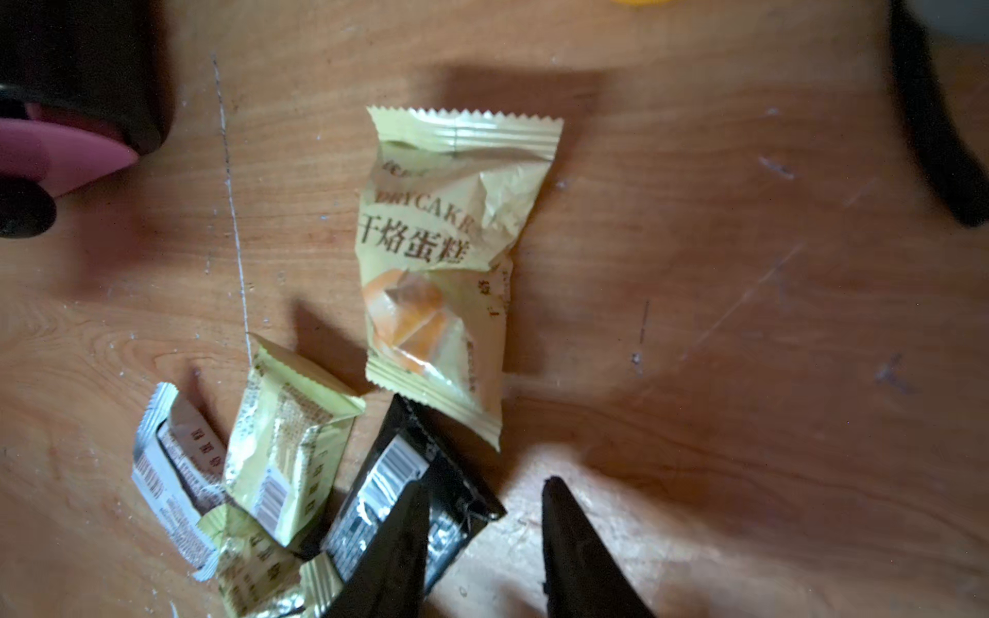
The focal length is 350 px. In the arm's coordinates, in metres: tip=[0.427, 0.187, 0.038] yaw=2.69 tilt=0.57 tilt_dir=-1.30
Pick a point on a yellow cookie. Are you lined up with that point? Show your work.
Yellow cookie: at (439, 268)
Going straight down, the gripper lands at: (511, 463)
Error right in the picture ≈ -0.009 m
Error up in the picture ≈ 0.059 m
Picture right, in the arm's axes = (cos(yaw), sin(yaw)) = (cos(2.69), sin(2.69)) = (-0.900, 0.436)
Picture up, in the arm's axes = (-sin(yaw), cos(yaw)) = (-0.436, -0.900)
Move = error right × picture right + error up × picture up = -0.009 × (-0.900, 0.436) + 0.059 × (-0.436, -0.900) = (-0.018, -0.057) m
New position = tip + move = (0.427, 0.187) + (-0.018, -0.057) = (0.409, 0.130) m
Length of the move = √((-0.018)² + (-0.057)²) = 0.060 m
Lined up (within 0.02 m)? 0.060 ≥ 0.02, so no
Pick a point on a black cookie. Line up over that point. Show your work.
Black cookie: at (386, 471)
Going straight down, the gripper lands at: (511, 463)
Error right in the picture ≈ -0.040 m
Error up in the picture ≈ -0.005 m
Picture right, in the arm's axes = (cos(yaw), sin(yaw)) = (cos(2.69), sin(2.69)) = (-0.900, 0.436)
Picture up, in the arm's axes = (-sin(yaw), cos(yaw)) = (-0.436, -0.900)
Move = error right × picture right + error up × picture up = -0.040 × (-0.900, 0.436) + (-0.005) × (-0.436, -0.900) = (0.038, -0.013) m
New position = tip + move = (0.427, 0.187) + (0.038, -0.013) = (0.465, 0.174) m
Length of the move = √(0.038² + (-0.013)²) = 0.040 m
Lined up before the move (within 0.02 m)? 0.040 ≥ 0.02, so no
